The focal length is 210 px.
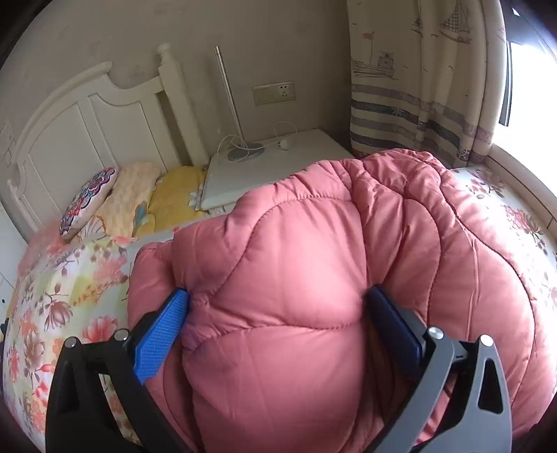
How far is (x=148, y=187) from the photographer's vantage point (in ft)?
2.37

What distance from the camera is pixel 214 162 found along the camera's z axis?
829 millimetres

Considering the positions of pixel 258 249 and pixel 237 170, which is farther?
pixel 237 170

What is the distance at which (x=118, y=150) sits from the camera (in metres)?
0.74

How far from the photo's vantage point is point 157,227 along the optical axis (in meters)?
0.62

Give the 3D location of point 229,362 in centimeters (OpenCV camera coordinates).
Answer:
(-2.1, 6.0, 8.1)

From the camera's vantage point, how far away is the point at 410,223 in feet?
0.36

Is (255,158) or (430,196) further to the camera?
(255,158)

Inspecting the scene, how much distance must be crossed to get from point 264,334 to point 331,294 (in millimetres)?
38

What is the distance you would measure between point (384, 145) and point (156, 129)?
2.934 ft

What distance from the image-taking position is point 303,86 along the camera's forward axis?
767 mm

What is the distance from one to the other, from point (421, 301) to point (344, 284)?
1.74 inches

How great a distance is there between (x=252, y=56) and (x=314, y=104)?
1.130 ft

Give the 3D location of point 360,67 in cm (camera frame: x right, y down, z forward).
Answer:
(26.9, -52.6, 51.3)

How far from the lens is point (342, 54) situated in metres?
0.67

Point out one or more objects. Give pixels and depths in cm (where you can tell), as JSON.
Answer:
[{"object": "floral bedsheet", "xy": [70, 296]}, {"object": "wall socket", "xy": [275, 93], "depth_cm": 77.2}, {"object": "embroidered pillow", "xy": [87, 199]}, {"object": "white nightstand", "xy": [279, 167], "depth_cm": 69.0}, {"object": "white headboard", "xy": [87, 129]}, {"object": "striped curtain", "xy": [418, 87], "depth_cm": 39.3}]

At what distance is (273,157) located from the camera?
0.75 meters

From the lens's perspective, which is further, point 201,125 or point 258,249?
point 201,125
